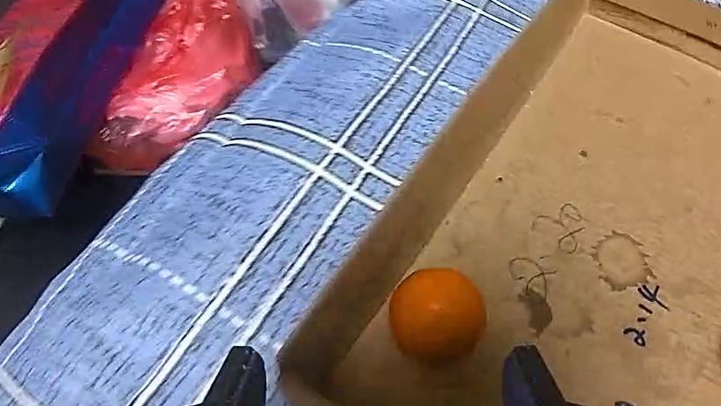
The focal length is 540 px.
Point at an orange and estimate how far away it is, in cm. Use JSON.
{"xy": [433, 308], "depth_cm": 16.1}
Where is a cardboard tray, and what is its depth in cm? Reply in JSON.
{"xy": [654, 173], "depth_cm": 23.1}
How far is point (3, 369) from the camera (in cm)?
15.9
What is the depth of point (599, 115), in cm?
25.5
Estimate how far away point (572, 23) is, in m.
0.299
